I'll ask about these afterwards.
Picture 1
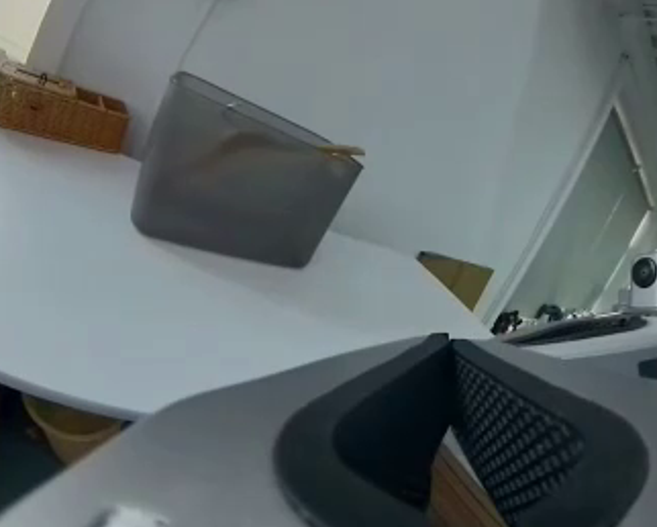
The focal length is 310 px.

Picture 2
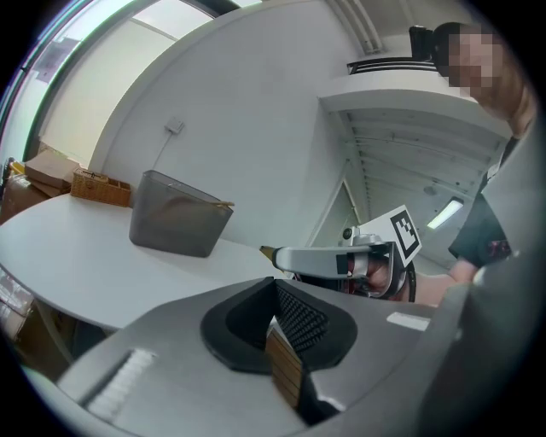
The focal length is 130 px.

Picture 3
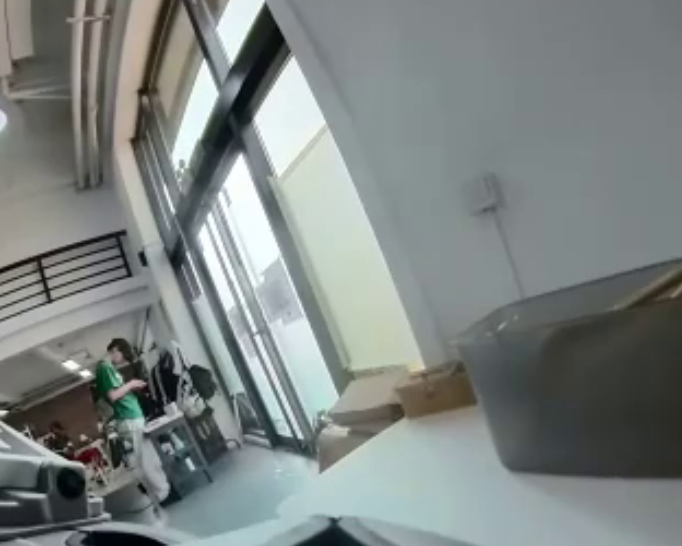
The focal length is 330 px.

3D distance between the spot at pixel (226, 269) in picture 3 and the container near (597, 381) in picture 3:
2810 millimeters
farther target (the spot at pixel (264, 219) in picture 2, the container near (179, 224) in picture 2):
the spot at pixel (264, 219) in picture 2
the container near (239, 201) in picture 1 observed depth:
527 millimeters
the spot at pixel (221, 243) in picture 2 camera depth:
753 millimeters
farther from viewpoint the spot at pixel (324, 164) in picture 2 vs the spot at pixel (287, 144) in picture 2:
the spot at pixel (324, 164) in picture 2
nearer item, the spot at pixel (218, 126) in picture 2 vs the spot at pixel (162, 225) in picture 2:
the spot at pixel (162, 225) in picture 2
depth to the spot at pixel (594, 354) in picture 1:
83 millimeters
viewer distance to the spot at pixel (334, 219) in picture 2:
2855 millimeters
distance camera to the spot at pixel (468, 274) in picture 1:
1549 millimeters
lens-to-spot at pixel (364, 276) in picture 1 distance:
764 millimeters
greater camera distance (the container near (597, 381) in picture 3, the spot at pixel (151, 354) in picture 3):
the spot at pixel (151, 354) in picture 3
